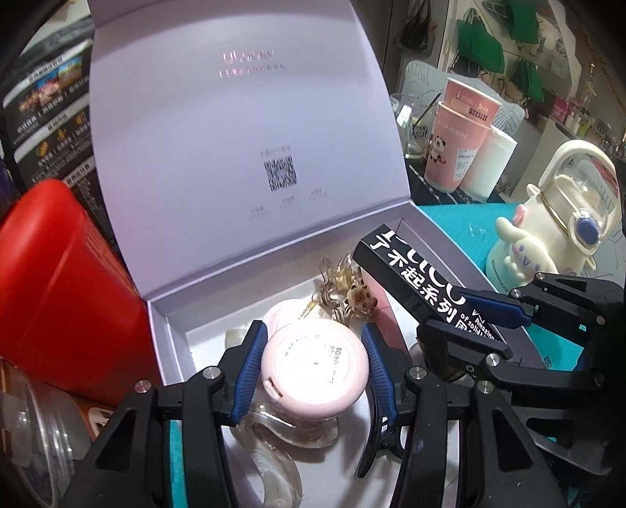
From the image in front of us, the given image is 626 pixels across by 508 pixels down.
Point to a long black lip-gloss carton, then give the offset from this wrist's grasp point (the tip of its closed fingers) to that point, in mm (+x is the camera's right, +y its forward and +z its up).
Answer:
[415, 281], offset (55, -12, 25)

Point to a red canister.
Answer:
(67, 289)

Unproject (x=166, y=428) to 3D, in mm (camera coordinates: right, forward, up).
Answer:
(-52, 59, -58)

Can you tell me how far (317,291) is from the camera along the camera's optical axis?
181 millimetres

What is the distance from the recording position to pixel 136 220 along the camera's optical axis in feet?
0.362

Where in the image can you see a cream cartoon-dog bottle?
(548,235)

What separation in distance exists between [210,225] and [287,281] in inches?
3.08

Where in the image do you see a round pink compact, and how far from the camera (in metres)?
(315, 371), 0.090 metres

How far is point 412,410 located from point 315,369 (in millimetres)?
43

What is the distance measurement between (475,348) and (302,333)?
0.083 m

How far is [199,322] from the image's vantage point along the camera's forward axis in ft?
0.542

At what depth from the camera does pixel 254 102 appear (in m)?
0.121

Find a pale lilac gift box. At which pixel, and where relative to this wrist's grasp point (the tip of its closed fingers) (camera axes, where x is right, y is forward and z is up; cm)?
(168, 344), offset (-9.0, -0.4, -1.6)

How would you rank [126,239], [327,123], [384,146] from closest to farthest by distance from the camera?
[126,239], [327,123], [384,146]

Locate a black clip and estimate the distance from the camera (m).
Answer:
[378, 430], 0.120 m

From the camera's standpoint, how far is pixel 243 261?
0.147 m

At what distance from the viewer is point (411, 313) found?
124 mm

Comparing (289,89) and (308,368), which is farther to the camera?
(289,89)

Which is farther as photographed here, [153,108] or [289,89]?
[289,89]

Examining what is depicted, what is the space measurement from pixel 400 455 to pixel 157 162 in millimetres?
238

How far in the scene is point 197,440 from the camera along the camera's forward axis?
0.045 meters

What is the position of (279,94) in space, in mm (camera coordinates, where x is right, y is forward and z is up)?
(-21, 125, 109)

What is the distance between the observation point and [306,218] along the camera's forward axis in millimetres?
157
